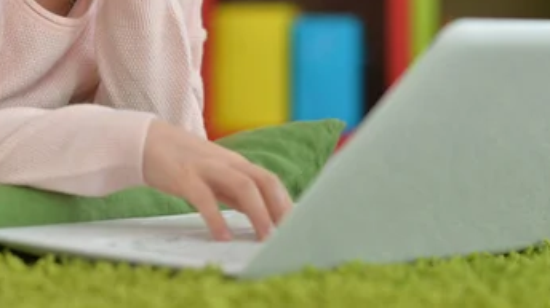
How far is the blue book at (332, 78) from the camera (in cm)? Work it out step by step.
Endpoints: (348, 14), (348, 130)
True size ≈ 21.3 cm
Apparent size = 130 − 14 = 116 px
Focal length ≈ 1500 px
Distance from the camera = focal length × true size ÷ apparent size = 1500 × 21.3 ÷ 116 = 275.4 cm
